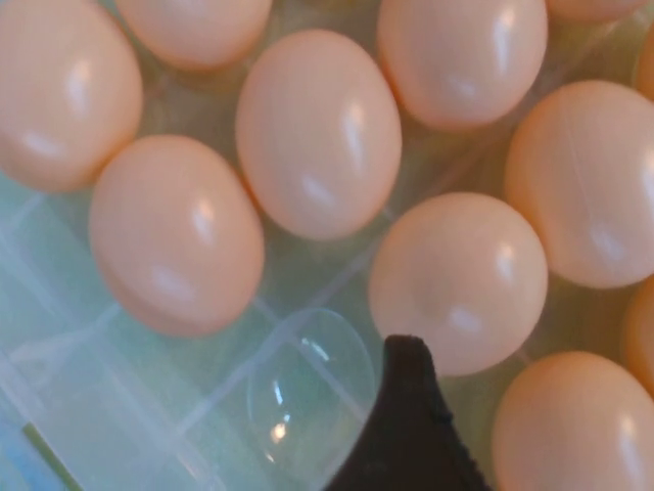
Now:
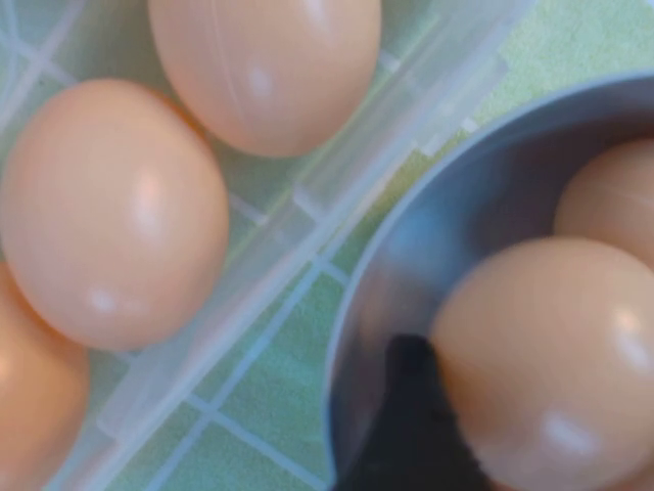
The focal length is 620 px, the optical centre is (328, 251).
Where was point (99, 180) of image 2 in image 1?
[590, 442]
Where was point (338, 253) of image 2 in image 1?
out of view
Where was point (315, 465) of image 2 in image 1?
out of view
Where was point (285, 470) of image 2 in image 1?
out of view
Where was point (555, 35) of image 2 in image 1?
out of view
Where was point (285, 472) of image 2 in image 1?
out of view
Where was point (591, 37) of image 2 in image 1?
out of view
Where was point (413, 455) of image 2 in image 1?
on the gripper
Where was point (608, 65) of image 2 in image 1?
out of view
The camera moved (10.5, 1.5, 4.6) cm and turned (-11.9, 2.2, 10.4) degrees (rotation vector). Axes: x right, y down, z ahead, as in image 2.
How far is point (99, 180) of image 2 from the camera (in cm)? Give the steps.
Same point in image 1: (590, 442)
Lens distortion: small
Corrected for the turn = (590, 442) rotated by (11.9, -2.2, -10.4) degrees = (572, 261)
Disparity in x = 572 - 99 = 473 px
Pixels from centre = 572 - 328 = 244 px
Depth = (focal length · move right - pixels from centre · move ahead) / disparity = (620 · 10.5 - 244 · 4.6) / 473 = (6510 - 1122.4) / 473 = 5387.6 / 473 = 11.4 cm
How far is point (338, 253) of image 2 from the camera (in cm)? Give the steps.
Same point in image 1: out of view, so can't triangulate
Depth by eye ≈ 16.3 cm
